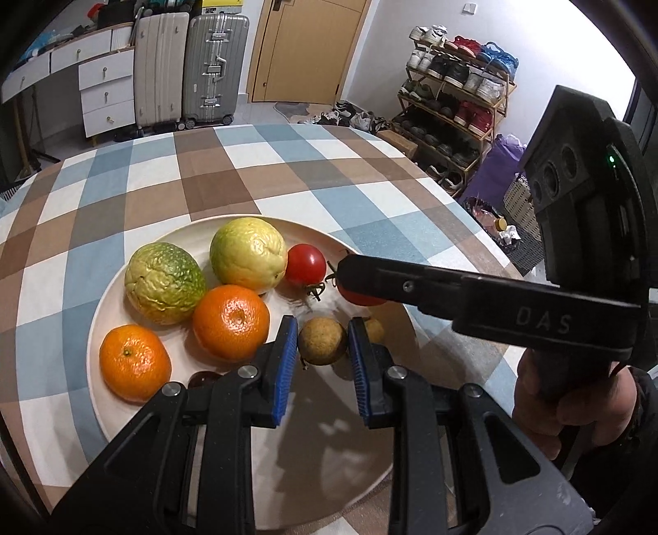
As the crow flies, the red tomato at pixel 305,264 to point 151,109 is 1892 mm.
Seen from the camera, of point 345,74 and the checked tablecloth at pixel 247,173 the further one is point 345,74.
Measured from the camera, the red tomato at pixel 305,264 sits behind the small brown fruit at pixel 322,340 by 56 mm.
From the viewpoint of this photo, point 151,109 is 1233 mm away.
